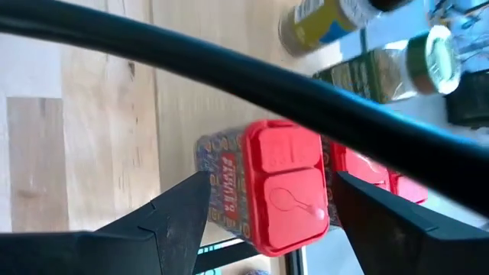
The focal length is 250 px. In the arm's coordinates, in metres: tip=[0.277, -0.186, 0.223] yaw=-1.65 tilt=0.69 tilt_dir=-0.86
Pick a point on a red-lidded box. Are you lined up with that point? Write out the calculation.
Red-lidded box: pixel (286, 183)
Where the gripper would land, going straight down: (265, 180)
Error right in the image ≈ 0.012 m
Error up in the image ≈ -0.002 m
Image right, in the arm's axes = (cos(yaw), sin(yaw)) = (cos(-1.65), sin(-1.65)) = (-0.079, -0.997)
Image up, in the arm's axes = (-sin(yaw), cos(yaw)) = (0.997, -0.079)
Move = error right × image right + error up × image up = 0.012 × (-0.079, -0.997) + (-0.002) × (0.997, -0.079) = (-0.003, -0.012) m
Target = tip + move = (0.277, -0.186) + (-0.003, -0.012) = (0.274, -0.198) m
Length of the move = √((-0.003)² + (-0.012)²) = 0.012 m
Lined up (within 0.02 m)? 0.012 < 0.02, so yes
